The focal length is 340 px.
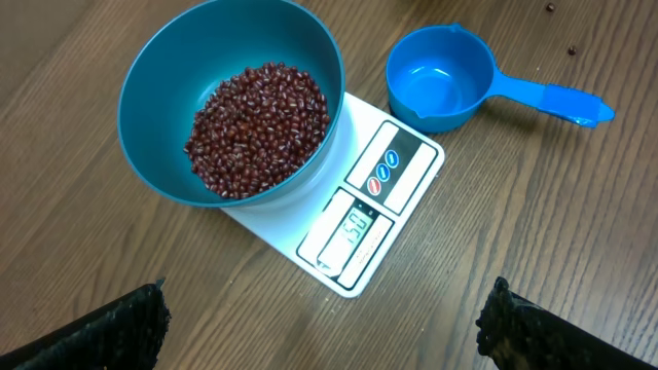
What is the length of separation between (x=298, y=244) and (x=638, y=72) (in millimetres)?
336

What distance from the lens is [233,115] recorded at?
27.8cm

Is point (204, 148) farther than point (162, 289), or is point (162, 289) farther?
point (162, 289)

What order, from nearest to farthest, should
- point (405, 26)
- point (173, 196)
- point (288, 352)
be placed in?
point (173, 196)
point (288, 352)
point (405, 26)

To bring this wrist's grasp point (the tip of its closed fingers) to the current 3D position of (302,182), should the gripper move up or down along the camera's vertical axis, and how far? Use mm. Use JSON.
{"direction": "up", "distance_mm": 36}

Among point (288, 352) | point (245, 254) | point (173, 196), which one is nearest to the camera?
point (173, 196)

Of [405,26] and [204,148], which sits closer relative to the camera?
[204,148]

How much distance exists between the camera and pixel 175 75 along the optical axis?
279mm

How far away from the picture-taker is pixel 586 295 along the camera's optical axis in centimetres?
25.2

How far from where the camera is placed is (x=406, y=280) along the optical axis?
275 millimetres

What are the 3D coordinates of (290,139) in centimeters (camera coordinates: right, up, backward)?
(-3.2, 3.7, -26.6)

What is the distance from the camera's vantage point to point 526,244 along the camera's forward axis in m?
0.27

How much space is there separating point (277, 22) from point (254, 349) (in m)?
0.27

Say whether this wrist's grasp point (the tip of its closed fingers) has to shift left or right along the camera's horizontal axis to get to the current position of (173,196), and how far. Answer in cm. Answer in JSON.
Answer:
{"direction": "left", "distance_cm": 10.0}

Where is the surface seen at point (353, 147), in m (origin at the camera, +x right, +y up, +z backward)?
(0.020, 0.034, -0.292)

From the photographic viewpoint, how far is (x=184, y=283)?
0.30 m

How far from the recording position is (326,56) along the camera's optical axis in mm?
248

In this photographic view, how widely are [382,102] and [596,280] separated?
0.749ft

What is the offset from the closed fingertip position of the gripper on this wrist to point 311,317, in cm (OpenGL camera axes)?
(-1.5, -7.5, -18.2)

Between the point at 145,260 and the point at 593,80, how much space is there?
1.463 ft

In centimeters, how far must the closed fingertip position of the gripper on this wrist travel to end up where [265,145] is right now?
19.0

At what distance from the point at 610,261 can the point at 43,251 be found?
0.51 metres

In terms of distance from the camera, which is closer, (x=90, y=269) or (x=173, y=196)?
(x=173, y=196)

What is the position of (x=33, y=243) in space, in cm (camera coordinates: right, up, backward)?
(-30.5, -5.9, -34.0)

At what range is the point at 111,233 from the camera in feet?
1.08

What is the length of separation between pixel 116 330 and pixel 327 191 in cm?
21.7

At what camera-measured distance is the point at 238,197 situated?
0.26m
